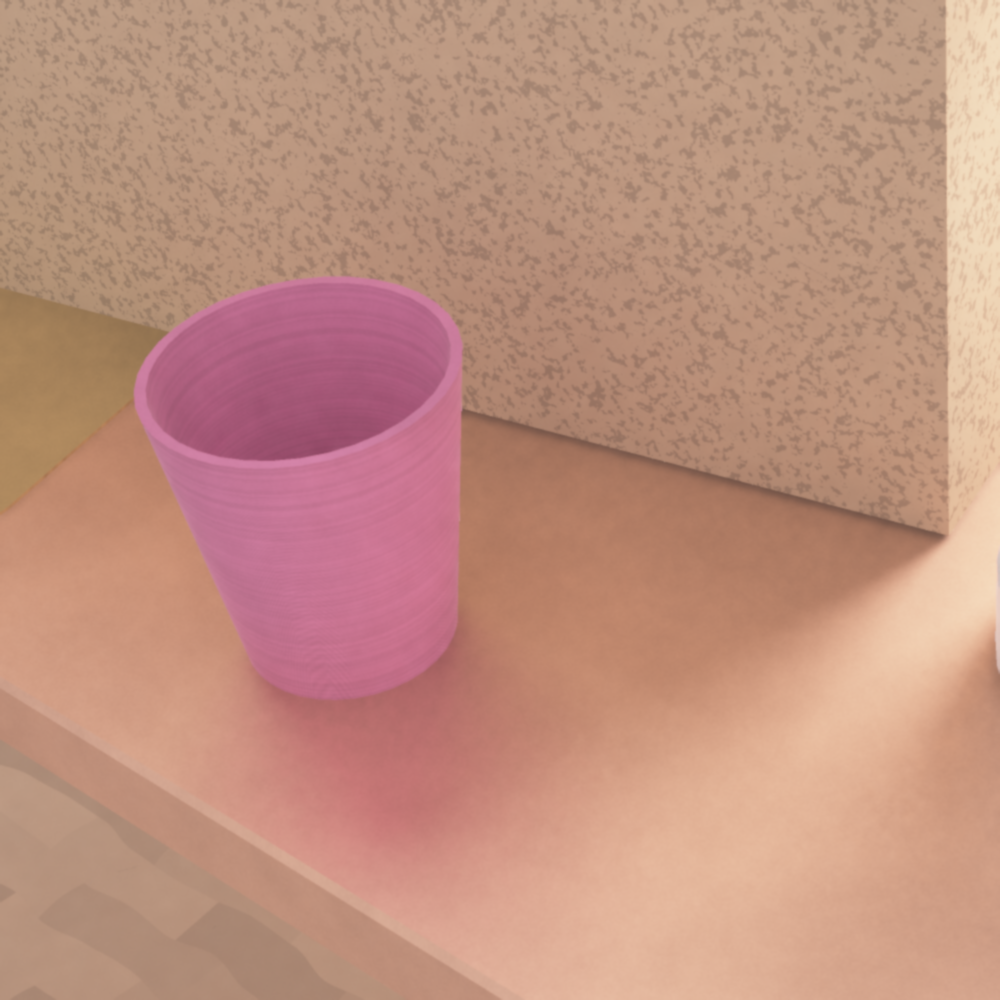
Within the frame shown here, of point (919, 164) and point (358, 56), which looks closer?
point (919, 164)

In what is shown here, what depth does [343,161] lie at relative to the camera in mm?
699

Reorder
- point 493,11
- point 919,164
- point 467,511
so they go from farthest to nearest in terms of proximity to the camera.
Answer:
point 467,511
point 493,11
point 919,164

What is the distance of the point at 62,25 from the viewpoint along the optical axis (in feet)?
2.39

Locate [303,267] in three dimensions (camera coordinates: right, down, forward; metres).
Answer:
(-0.060, -0.071, 0.736)

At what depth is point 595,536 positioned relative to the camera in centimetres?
68.0

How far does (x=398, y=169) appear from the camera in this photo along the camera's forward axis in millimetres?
689

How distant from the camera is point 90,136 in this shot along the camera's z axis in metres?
0.75

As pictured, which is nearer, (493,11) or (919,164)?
(919,164)

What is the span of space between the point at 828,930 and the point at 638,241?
0.664ft

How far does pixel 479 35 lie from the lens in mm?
643

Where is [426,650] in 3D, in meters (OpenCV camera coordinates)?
(-0.020, 0.040, 0.639)

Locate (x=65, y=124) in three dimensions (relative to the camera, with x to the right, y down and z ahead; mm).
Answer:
(-137, -119, 755)

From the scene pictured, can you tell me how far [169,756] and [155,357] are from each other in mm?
105

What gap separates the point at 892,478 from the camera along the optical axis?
0.66 m

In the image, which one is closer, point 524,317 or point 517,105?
point 517,105

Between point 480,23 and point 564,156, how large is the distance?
1.68 inches

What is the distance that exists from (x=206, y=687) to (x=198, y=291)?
0.17 meters

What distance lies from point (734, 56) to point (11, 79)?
0.865ft

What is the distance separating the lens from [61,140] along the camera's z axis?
0.76 m

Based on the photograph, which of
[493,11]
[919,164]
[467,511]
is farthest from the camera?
[467,511]

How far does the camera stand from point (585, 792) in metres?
0.60

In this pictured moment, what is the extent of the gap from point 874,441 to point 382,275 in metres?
0.16
